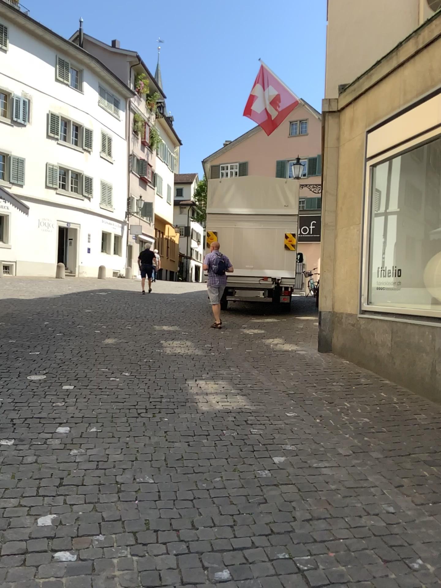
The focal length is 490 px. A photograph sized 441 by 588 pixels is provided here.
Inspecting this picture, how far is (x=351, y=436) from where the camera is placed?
3922 mm

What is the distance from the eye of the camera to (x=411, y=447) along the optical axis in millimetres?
3713

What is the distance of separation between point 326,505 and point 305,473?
0.41 meters

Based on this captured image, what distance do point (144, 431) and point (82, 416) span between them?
0.63 metres

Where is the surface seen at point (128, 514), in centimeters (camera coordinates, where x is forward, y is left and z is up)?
(262, 50, -119)

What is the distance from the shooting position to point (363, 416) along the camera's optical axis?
14.5 feet

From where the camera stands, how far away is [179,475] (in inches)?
123

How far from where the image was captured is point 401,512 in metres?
2.81

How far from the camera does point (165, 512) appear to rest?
105 inches

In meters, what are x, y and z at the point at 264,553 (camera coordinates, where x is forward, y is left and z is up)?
(2.34, -0.20, -1.25)

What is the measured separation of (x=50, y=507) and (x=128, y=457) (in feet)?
2.52

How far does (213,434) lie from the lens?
3850 millimetres

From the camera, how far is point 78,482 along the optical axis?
2943mm

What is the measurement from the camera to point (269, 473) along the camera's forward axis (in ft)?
10.6

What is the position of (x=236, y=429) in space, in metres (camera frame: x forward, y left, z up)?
(3.97, -0.12, -1.12)
